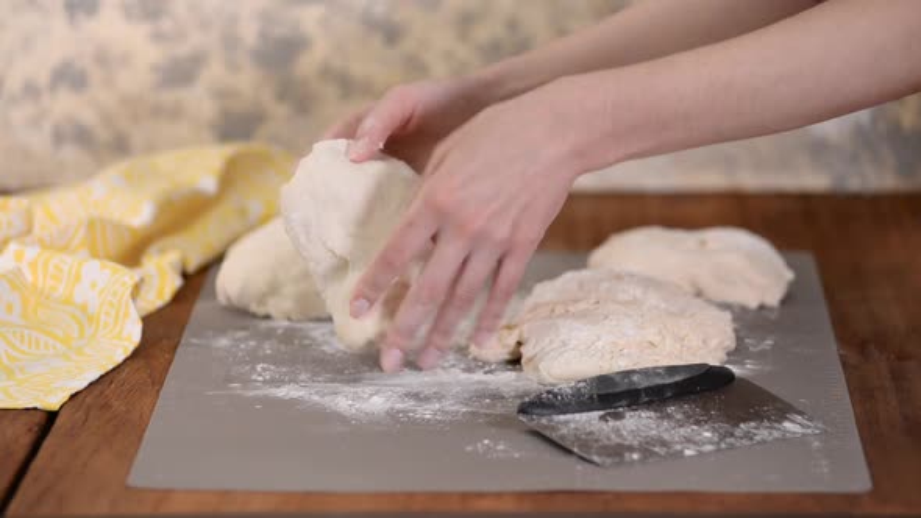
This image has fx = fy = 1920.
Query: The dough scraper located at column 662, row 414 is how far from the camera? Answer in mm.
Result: roughly 1001 mm
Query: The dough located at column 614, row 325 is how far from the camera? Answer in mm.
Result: roughly 1070 mm
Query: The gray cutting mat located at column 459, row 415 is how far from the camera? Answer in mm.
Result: roughly 1011 mm
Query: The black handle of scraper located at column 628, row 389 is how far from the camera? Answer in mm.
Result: roughly 1009 mm
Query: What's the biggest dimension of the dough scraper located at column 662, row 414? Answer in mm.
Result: roughly 157 mm
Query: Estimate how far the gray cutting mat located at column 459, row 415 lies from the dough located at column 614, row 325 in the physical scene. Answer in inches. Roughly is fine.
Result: roughly 4 in
